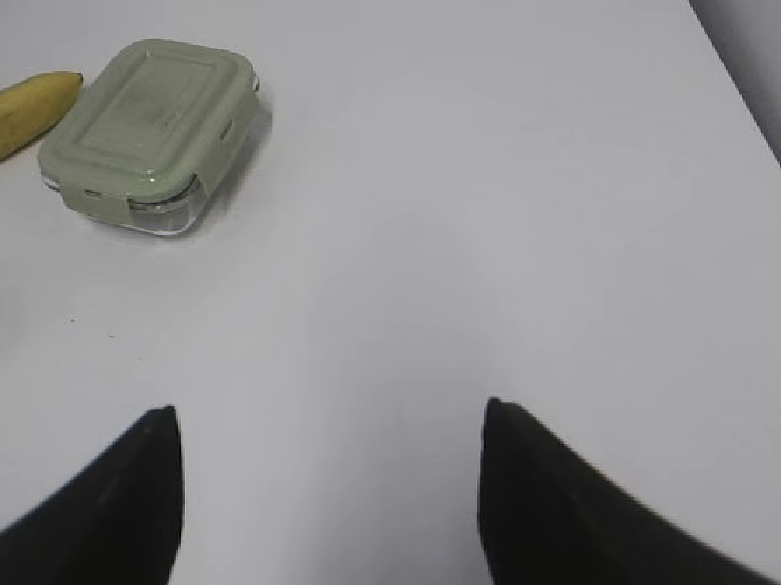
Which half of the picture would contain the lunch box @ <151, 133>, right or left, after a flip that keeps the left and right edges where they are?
Left

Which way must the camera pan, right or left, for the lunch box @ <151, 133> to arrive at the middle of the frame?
Left

